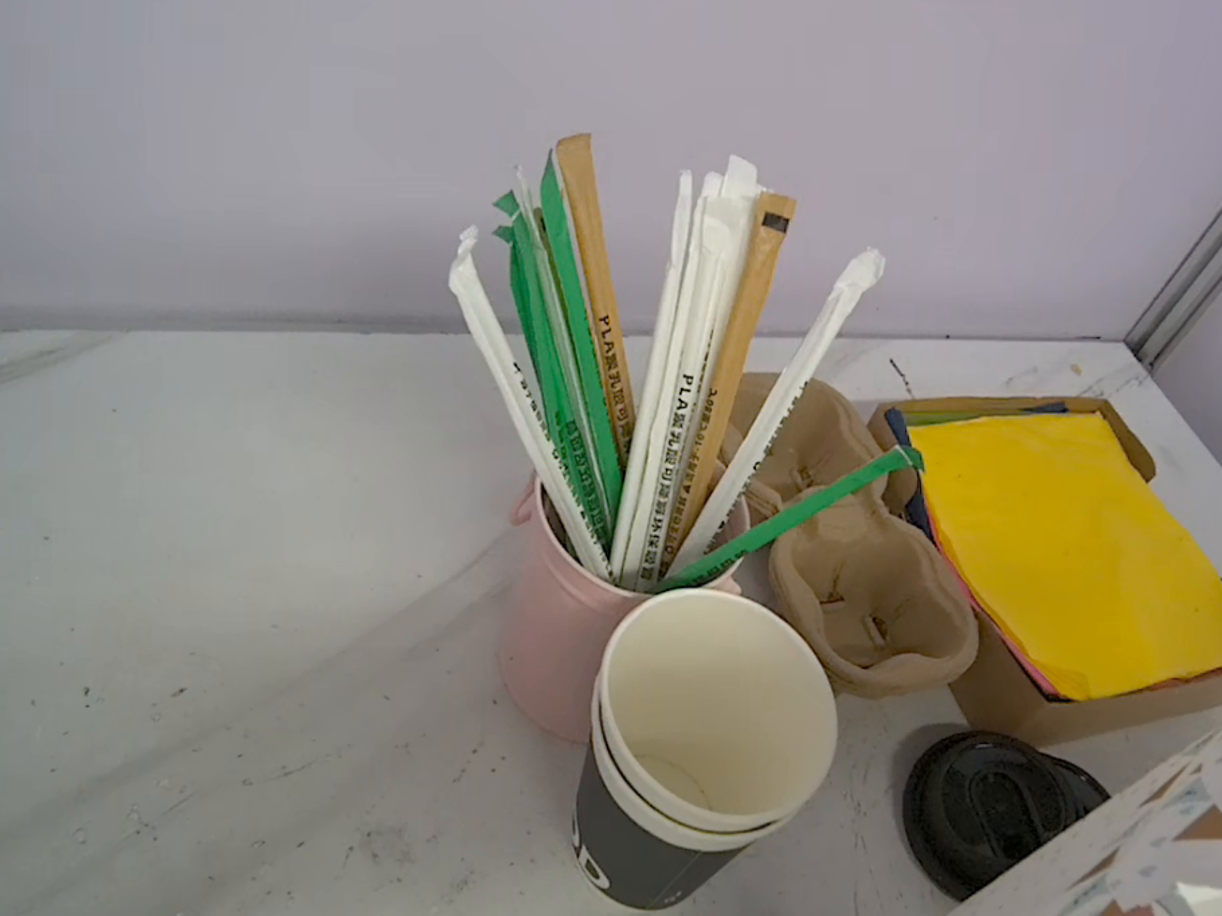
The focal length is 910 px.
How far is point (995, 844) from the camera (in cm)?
43.7
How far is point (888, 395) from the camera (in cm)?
67.7
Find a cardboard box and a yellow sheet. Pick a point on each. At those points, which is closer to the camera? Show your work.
Cardboard box: at (997, 696), depth: about 49.1 cm
Yellow sheet: at (1087, 572), depth: about 54.3 cm
Compare the depths: 49.1 < 54.3
Closer to the camera: cardboard box
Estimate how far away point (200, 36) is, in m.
0.441
